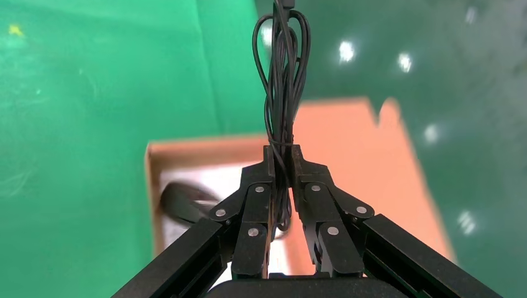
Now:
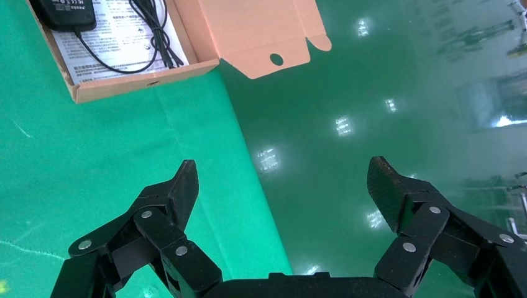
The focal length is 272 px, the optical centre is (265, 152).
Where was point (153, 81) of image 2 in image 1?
out of view
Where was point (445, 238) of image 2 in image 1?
on the gripper
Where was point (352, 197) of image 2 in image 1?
out of view
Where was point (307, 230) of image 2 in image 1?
out of view
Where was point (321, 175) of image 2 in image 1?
out of view
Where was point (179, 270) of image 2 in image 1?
on the gripper
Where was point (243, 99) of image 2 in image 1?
out of view
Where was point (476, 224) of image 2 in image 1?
on the gripper
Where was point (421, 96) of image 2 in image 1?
out of view
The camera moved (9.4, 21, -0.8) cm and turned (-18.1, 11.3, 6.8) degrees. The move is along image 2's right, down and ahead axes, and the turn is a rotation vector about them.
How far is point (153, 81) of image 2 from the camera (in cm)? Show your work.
In image 1: out of view, so can't triangulate
Depth ≈ 33.5 cm
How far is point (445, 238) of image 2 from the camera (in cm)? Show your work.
In image 1: it moves with the camera, so can't triangulate
Depth ≈ 9.7 cm
